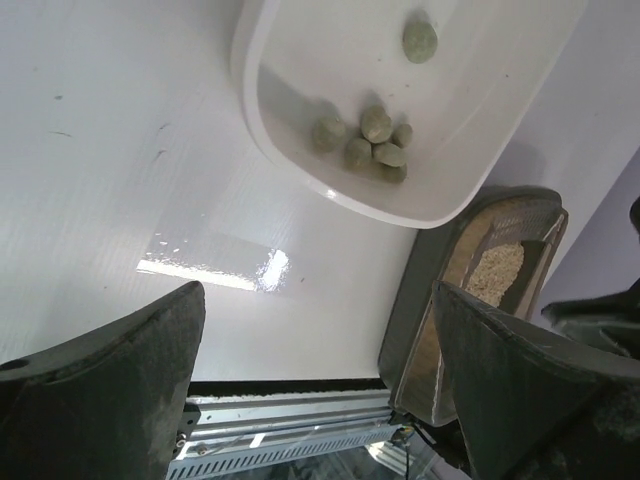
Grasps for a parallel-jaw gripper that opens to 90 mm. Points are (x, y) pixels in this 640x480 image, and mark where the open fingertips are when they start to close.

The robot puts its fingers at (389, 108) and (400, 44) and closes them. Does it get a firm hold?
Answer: No

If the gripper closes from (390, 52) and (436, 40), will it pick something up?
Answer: Yes

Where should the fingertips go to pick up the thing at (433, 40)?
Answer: [[407, 74], [420, 6]]

